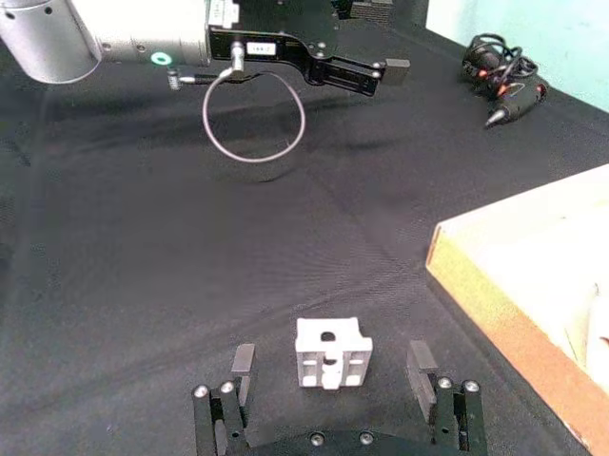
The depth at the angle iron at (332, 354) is 171 mm.
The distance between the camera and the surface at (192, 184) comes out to 328 mm.
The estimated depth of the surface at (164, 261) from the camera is 264 mm.
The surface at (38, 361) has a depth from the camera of 212 mm.
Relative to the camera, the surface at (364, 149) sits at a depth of 367 mm.
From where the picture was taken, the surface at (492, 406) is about 192 mm away.
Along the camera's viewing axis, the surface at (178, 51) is 268 mm out.
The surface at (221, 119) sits 409 mm from the camera.
